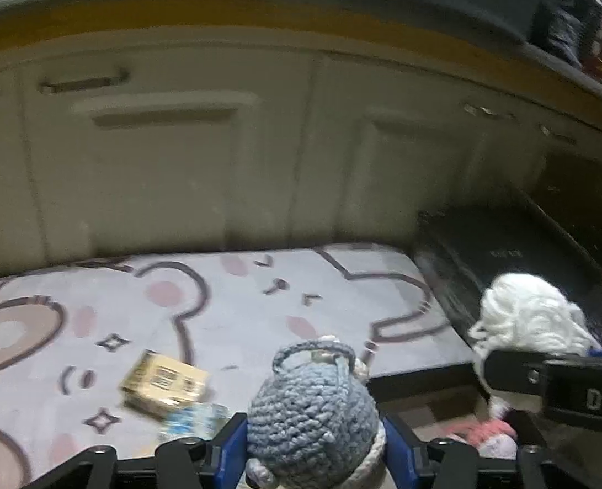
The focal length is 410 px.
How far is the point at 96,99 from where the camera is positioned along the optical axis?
418mm

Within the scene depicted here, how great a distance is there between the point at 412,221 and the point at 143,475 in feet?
2.038

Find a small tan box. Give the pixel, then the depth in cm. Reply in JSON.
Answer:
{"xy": [166, 380], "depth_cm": 36.0}

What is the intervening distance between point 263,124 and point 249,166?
6.1 cm

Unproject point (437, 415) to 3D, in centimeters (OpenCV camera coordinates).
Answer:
(14.9, 18.0, 39.9)

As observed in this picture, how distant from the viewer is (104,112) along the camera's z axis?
1.413 feet

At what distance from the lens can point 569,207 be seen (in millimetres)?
711

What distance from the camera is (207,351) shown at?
0.430 m

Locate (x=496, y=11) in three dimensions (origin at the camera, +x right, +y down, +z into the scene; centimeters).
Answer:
(23.8, -31.3, 42.4)

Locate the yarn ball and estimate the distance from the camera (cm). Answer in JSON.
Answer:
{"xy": [528, 322], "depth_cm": 16.1}

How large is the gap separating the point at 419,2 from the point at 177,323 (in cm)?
46.8

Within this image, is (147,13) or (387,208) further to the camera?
(387,208)

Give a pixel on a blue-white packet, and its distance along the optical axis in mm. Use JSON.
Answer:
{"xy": [194, 419], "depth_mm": 293}

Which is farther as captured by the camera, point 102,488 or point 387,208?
point 387,208

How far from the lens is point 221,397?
15.11 inches

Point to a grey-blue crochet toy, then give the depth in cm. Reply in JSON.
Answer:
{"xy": [310, 421], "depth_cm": 11.8}

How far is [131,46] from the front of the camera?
38.9 cm

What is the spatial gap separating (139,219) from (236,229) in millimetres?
138

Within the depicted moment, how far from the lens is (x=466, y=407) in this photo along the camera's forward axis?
0.410 m

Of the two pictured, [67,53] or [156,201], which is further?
[156,201]

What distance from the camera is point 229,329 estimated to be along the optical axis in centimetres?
46.2

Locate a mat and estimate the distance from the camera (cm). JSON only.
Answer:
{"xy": [42, 344], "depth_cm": 39.8}
